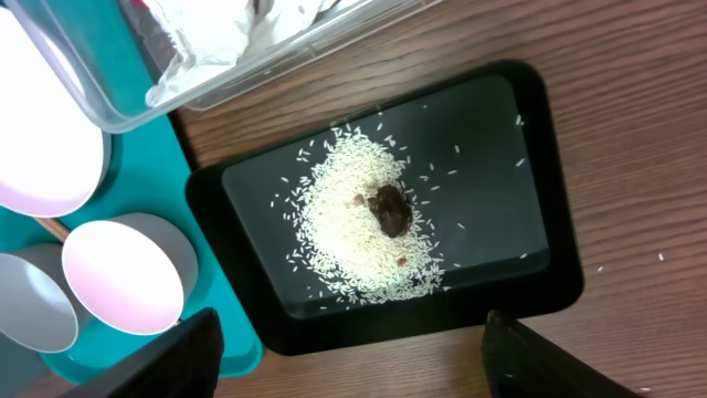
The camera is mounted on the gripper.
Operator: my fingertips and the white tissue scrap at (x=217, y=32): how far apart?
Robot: 0.198 m
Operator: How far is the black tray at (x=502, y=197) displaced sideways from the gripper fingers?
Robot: 0.117 m to the right
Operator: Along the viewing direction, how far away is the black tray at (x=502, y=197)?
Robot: 0.279 m
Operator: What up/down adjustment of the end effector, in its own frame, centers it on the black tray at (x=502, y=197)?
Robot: 0.044 m down
